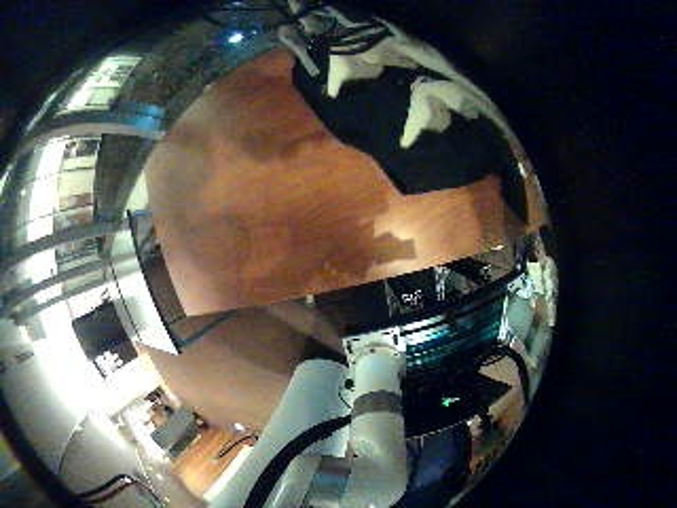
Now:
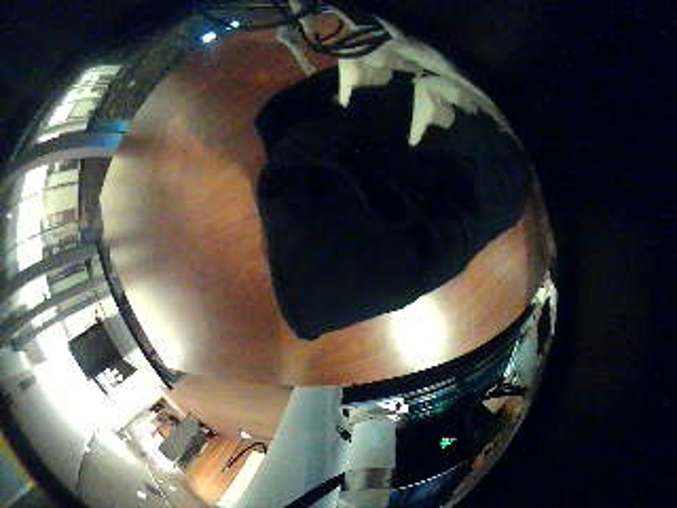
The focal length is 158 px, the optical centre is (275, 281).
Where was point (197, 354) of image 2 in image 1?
[227, 283]
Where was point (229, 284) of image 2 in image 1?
[270, 211]
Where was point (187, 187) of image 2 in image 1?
[248, 155]
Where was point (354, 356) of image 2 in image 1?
[350, 257]
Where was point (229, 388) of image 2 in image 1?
[229, 375]
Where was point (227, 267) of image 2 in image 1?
[270, 200]
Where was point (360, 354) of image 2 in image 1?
[354, 254]
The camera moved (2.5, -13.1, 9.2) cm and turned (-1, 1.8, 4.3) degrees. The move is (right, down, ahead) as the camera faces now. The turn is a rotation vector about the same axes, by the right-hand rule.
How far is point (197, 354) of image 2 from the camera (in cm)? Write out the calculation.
Match in image 1: (227, 283)
Lens distortion: too large to triangulate
Depth ≈ 26.6 cm
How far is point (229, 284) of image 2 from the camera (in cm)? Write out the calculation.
Match in image 1: (270, 211)
Lens distortion: small
Corrected for the turn = (270, 211) rotated by (1, -1.8, -4.3) degrees = (260, 208)
Shift in y = 208 - 284 = -76 px
Pixels from centre = 208 - 281 = -73 px
Depth = (focal length * move down - pixels from centre * move ahead) / shift = (158 * (-13.1) - (-73) * 9.2) / (-76) = (-2069.8 - (-671.6)) / (-76) = -1398.2 / (-76) = 18.4 cm
